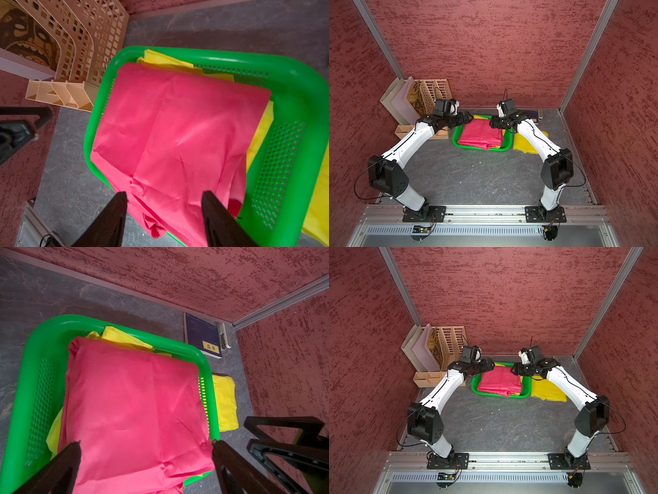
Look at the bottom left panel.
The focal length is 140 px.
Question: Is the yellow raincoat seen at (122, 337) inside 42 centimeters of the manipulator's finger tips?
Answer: yes

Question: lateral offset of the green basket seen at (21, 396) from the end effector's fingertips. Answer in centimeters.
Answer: Looks like 15.1 centimeters left.

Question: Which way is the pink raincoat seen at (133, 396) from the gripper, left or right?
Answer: Confirmed: left.

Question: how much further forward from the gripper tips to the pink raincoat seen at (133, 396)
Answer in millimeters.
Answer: 115 millimeters from the fingertips.

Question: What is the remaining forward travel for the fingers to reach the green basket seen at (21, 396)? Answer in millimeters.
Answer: Close to 72 millimeters.

